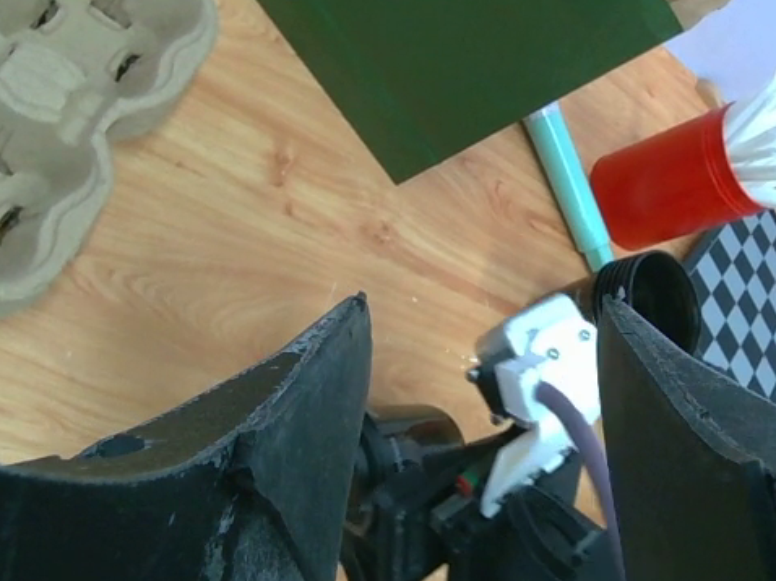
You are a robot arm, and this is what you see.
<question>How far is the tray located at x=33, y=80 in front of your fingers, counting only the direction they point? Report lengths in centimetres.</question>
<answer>17.6 cm</answer>
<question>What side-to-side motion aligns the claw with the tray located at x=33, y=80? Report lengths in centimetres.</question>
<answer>left: 21.1 cm</answer>
